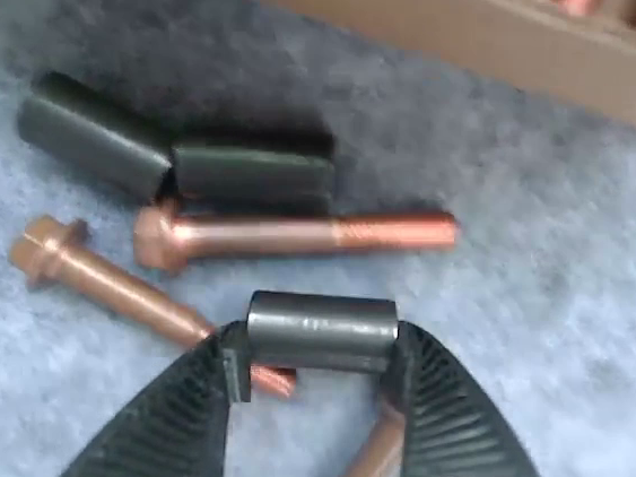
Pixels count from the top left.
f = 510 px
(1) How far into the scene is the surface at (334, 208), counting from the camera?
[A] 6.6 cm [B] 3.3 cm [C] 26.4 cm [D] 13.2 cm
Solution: D
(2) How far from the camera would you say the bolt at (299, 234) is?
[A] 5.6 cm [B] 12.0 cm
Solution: B
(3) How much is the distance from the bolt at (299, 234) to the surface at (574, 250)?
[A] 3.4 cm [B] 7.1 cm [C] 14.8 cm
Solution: B
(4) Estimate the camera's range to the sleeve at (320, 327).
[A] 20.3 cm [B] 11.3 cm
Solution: B
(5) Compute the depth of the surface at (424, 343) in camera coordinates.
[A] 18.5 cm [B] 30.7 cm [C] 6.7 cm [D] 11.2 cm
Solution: D
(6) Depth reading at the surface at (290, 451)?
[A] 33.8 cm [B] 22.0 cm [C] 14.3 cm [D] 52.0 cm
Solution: C
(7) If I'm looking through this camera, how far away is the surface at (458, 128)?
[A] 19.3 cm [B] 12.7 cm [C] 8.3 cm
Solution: B
